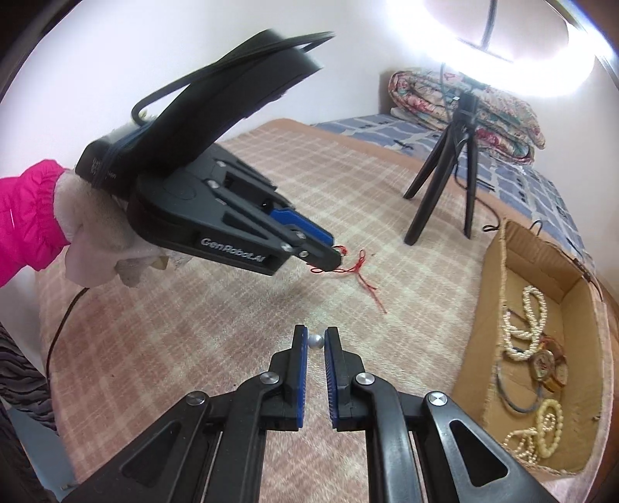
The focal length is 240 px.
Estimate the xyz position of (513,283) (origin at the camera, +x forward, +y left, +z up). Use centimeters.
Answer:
(21.6, -25.1, -1.7)

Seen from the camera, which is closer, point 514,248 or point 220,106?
point 220,106

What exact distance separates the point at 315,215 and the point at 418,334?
18.5 centimetres

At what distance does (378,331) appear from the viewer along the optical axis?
189 millimetres

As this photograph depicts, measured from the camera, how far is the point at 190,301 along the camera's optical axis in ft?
0.67

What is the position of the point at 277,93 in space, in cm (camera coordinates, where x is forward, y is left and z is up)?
(7.6, 1.3, 7.1)

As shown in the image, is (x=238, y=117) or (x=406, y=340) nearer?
(x=238, y=117)

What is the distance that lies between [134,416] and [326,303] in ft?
0.65

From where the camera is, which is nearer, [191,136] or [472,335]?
[191,136]

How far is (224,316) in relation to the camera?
0.20 meters

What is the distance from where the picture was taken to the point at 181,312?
0.641ft

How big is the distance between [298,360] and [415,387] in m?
0.12

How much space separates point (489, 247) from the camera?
0.23 m

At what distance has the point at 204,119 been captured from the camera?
7.3 centimetres

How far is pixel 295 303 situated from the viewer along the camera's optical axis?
206 mm

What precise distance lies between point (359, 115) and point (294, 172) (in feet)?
2.43

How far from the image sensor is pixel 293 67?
67mm
